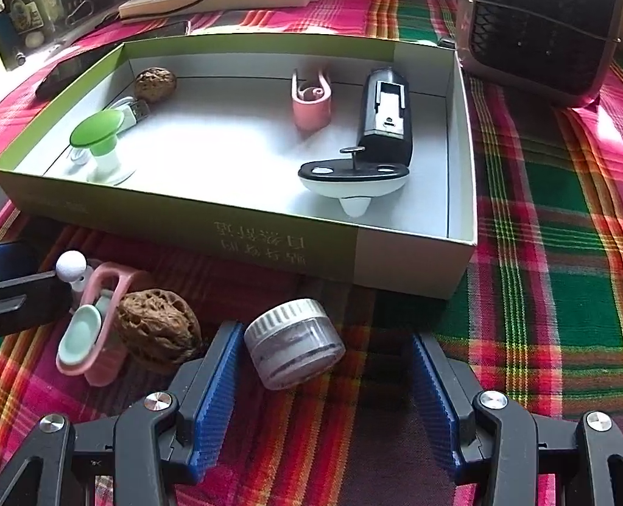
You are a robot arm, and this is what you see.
Question: Range to the point at (x=561, y=385) in cm? Round it.
Answer: 11

Question: Which one is deeper in the image, the point at (x=206, y=136) or the point at (x=466, y=209)?
Answer: point at (x=206, y=136)

Question: Along the viewing direction, how far away is the point at (x=387, y=426) in cm? Round it.
Answer: 11

Question: Can you tell how much farther the camera is from the point at (x=539, y=172) than from the point at (x=161, y=355) in cm? Round it.
Answer: 7

